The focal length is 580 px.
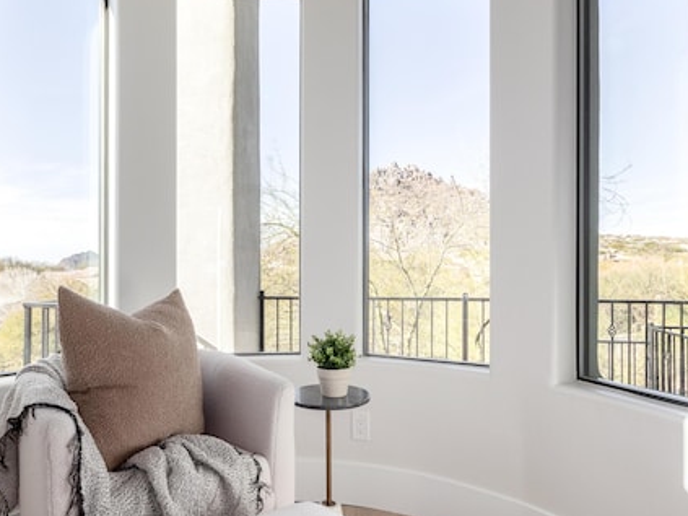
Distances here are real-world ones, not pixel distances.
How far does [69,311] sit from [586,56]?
197cm

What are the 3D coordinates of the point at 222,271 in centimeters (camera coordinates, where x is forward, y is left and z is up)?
(272, 58, -6)

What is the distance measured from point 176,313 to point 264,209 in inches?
38.3

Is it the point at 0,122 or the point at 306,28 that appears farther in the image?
the point at 306,28

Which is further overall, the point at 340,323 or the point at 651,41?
the point at 340,323

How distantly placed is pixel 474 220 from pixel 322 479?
4.34ft

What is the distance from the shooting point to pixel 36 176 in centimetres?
222

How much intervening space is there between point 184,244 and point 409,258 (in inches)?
40.7

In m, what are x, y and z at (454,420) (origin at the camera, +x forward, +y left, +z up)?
(2.42, -0.45, -0.67)

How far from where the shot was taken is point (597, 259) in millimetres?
2168

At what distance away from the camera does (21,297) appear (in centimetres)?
216

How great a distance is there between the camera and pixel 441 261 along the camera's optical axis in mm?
2614

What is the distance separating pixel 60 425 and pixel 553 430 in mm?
1645

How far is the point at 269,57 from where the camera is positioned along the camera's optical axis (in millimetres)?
2776

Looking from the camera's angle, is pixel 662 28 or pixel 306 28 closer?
pixel 662 28

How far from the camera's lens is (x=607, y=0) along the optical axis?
2146mm

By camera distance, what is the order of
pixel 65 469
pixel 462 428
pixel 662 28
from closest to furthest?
pixel 65 469
pixel 662 28
pixel 462 428

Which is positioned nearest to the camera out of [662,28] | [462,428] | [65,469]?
[65,469]

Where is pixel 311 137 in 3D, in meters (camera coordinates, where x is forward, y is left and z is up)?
(2.65, 0.15, 0.55)

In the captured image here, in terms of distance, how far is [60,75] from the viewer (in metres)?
2.32

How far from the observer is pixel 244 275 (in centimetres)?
275

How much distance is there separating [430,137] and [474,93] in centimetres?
25

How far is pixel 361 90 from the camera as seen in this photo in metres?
2.71
